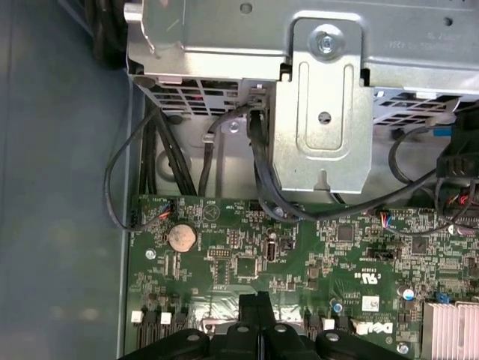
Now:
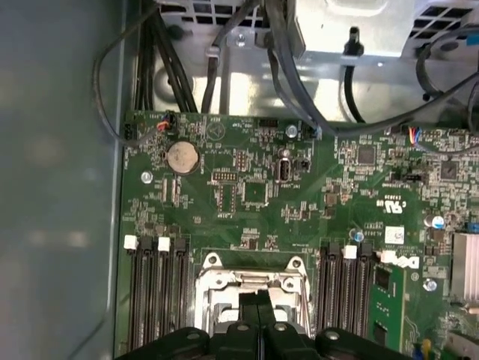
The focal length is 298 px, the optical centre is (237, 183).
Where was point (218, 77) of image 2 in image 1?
[214, 158]
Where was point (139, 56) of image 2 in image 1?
[143, 140]
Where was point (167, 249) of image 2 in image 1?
[168, 322]
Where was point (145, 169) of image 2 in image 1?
[149, 247]
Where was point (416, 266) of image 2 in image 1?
[390, 331]
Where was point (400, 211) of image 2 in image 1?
[375, 282]
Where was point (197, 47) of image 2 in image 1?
[195, 131]
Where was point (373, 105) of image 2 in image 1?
hidden
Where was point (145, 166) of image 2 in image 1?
[149, 244]
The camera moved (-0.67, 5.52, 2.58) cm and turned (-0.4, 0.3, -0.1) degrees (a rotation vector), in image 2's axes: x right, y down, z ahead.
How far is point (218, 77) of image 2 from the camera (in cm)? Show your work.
Same point in image 1: (214, 158)
Lens distortion: small
Corrected for the turn = (214, 158) rotated by (0.4, -0.3, 0.1) degrees = (212, 156)
Shift in y = 156 - 77 = 79 px
Pixels from centre = 156 - 183 = -27 px
Depth = (focal length * move down - pixels from centre * move ahead) / shift = (298 * 5.52 - (-27) * 2.58) / 79 = (1644.96 - (-69.66)) / 79 = 1714.62 / 79 = 21.7 cm
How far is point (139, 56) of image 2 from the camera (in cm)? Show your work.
Same point in image 1: (143, 140)
Lens distortion: small
Corrected for the turn = (143, 140) rotated by (0.4, -0.3, 0.1) degrees = (141, 138)
Shift in y = 138 - 56 = 82 px
Pixels from centre = 138 - 183 = -45 px
Depth = (focal length * move down - pixels from centre * move ahead) / shift = (298 * 5.52 - (-45) * 2.58) / 82 = (1644.96 - (-116.1)) / 82 = 1761.06 / 82 = 21.5 cm
